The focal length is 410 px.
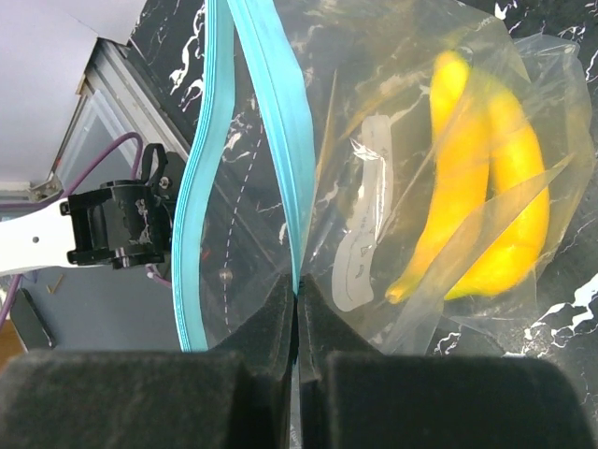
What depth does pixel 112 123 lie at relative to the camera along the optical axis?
1.932 feet

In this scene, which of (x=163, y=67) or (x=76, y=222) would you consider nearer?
(x=76, y=222)

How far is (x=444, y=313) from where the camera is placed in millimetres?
326

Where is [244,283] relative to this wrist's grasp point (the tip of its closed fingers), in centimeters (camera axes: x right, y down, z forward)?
(-6.0, 4.5, 30.2)

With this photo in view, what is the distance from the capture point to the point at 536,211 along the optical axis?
0.261 metres

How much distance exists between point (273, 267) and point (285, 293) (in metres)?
0.310

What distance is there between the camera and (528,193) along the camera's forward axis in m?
0.257

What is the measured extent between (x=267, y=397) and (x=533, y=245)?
0.267m

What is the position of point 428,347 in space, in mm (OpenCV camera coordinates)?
(110, 104, 341)

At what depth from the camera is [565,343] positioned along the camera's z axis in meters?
0.285

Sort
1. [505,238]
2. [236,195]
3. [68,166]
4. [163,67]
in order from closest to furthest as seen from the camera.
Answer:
[505,238], [236,195], [163,67], [68,166]

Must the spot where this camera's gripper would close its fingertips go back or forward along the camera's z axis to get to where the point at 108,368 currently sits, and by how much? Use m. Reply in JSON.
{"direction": "back", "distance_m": 0.115}

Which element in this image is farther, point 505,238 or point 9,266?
point 9,266

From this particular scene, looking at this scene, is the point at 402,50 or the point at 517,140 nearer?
the point at 517,140

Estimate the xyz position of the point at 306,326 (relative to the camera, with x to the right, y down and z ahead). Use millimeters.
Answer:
(2, 24, 94)

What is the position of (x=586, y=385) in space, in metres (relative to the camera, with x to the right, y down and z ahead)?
(0.202, 0.113, 0.279)

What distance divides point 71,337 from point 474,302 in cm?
65.4

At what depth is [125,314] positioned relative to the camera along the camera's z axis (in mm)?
590

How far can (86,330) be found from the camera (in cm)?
65.4

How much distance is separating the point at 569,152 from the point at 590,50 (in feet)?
0.229

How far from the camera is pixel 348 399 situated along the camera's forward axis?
32 mm

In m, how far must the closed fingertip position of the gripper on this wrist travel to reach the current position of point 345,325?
0.055

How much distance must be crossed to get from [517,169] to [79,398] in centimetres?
28.1

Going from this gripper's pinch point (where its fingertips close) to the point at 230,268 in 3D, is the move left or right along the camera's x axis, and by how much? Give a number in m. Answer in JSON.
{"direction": "left", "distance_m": 0.077}

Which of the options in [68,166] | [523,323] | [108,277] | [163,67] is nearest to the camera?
[523,323]

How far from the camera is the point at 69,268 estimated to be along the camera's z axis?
2.218 feet

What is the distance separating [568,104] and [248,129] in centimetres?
29.1
